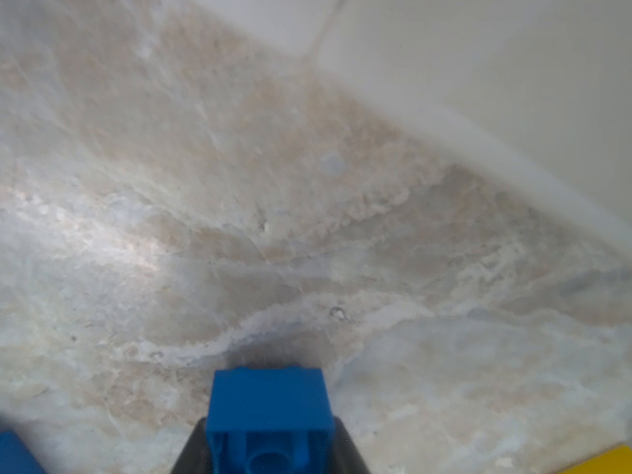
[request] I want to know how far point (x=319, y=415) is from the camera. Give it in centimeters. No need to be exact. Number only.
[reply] 8
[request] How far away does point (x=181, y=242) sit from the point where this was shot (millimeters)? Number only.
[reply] 80
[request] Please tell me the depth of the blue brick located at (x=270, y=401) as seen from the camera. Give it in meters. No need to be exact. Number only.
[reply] 0.09
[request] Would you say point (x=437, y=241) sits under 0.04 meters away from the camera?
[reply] No
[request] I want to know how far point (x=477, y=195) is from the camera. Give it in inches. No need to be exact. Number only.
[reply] 4
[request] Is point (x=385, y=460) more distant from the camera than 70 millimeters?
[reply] Yes
